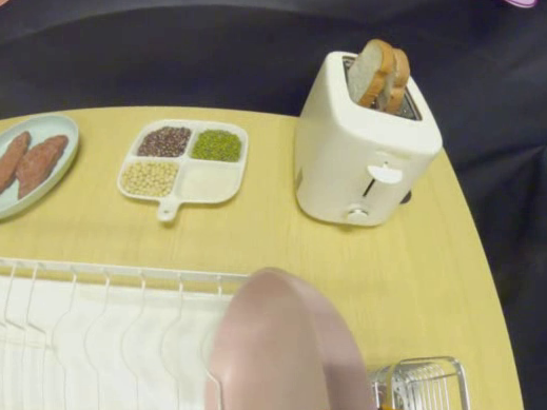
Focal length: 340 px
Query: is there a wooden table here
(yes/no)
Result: yes
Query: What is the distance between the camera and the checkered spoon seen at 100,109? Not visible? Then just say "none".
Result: none
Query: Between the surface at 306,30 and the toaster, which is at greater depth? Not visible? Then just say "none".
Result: the surface at 306,30
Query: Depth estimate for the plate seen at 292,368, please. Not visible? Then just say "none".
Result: 18.8 cm
